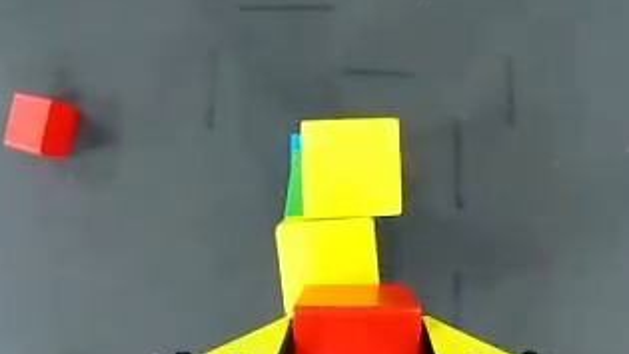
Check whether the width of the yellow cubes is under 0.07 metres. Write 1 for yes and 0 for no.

1

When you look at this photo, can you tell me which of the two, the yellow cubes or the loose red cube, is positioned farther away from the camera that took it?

the loose red cube

